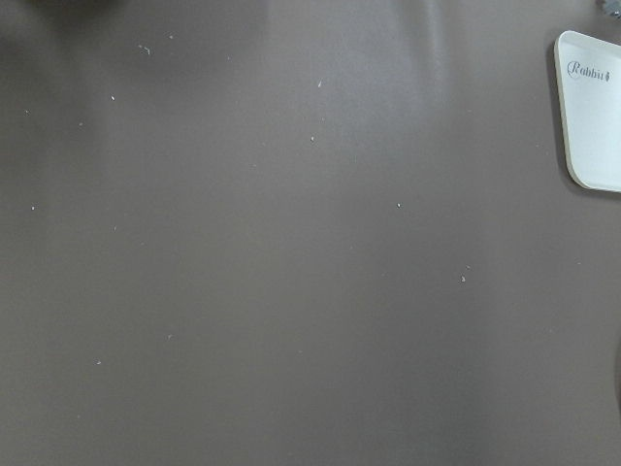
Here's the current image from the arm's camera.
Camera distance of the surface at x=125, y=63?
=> about 388 millimeters
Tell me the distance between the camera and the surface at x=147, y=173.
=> about 381 millimeters
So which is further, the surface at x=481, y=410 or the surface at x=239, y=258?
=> the surface at x=481, y=410
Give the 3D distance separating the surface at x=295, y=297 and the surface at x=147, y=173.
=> about 168 millimeters
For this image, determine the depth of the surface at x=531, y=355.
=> about 511 millimeters
